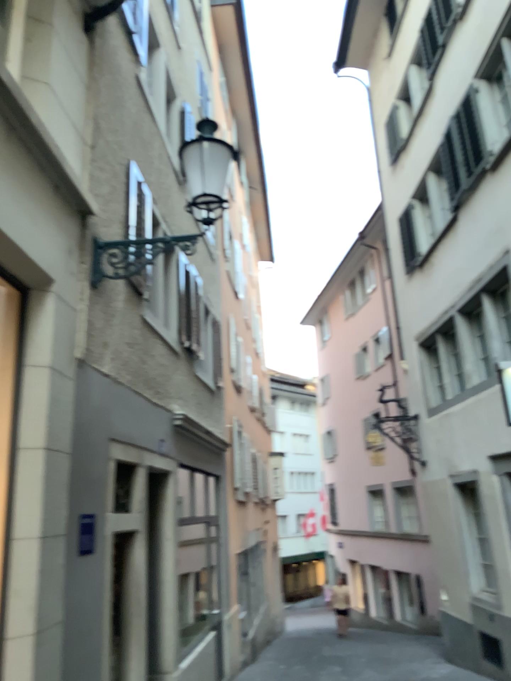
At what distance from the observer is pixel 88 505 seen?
4137mm

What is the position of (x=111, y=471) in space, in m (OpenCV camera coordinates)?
(-1.19, 1.09, 4.65)

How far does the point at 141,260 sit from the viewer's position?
15.7 feet

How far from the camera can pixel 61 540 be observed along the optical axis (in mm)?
3672

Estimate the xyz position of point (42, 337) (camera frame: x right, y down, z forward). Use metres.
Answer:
(-1.41, -0.01, 3.72)

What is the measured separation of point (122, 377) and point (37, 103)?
2.19 meters

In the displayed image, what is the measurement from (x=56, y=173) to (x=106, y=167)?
97 centimetres

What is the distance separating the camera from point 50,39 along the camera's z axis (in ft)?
14.3

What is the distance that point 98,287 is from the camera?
4.57 meters

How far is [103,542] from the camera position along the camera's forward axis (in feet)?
14.4

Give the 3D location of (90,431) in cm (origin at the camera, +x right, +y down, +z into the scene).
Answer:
(-126, 70, 428)

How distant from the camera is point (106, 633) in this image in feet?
14.1

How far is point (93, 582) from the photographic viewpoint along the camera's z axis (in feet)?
13.5

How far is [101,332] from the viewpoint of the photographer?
4.57 meters
